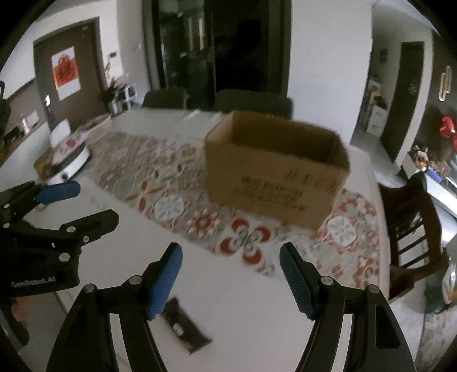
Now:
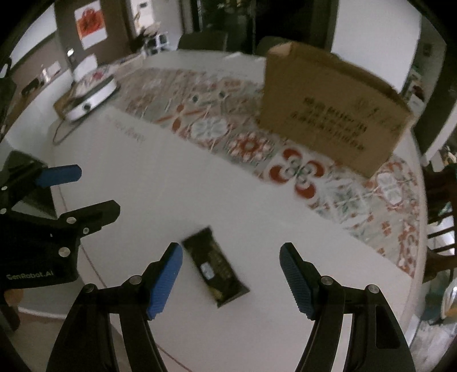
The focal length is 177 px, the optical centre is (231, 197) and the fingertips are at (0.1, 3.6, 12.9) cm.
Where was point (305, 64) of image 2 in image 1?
[236, 148]
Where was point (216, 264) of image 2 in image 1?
[184, 323]
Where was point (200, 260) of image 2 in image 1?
[171, 321]
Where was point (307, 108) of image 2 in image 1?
[245, 185]
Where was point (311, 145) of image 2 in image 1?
[257, 211]
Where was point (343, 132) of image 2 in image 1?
[282, 199]
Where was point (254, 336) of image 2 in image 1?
out of view
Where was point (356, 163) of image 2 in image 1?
[301, 220]
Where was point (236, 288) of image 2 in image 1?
[202, 339]
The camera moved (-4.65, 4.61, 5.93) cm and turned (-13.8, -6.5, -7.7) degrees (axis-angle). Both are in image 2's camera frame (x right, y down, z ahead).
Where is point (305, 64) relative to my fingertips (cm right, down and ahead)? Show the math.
Same point in image 1: (236, 148)
Lens distortion: too large to triangulate
Depth ≈ 16.3 cm
Right of the camera ≈ 9.5 cm
Down from the camera ≈ -16.9 cm
Offset = (right, down, depth) − fingertips = (9.5, -16.9, 16.3) − (0.1, 3.6, 12.9) = (9.4, -20.5, 3.4) cm
Between the fingers? no
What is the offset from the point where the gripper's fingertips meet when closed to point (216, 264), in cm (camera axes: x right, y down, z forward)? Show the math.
Same point in image 1: (184, 323)
Lens distortion: too large to triangulate
Depth ≈ 18.2 cm
Right of the camera ≈ -1.6 cm
Down from the camera ≈ 7.3 cm
Offset = (right, down, depth) − fingertips = (-1.6, 7.3, 18.2) − (0.1, 3.6, 12.9) = (-1.7, 3.7, 5.3) cm
Between the fingers? no
